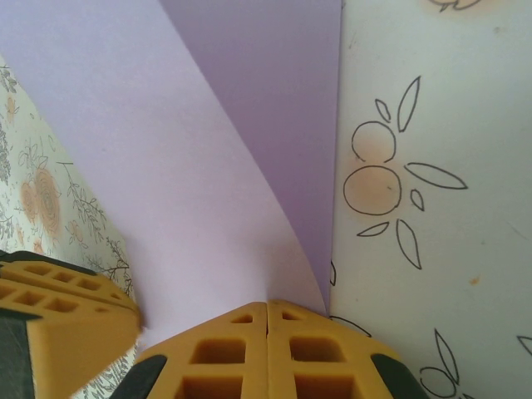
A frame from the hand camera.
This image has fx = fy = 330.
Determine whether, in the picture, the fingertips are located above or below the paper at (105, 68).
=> below
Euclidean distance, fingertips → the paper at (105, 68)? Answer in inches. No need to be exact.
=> approx. 5 in
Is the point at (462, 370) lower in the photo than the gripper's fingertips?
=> yes
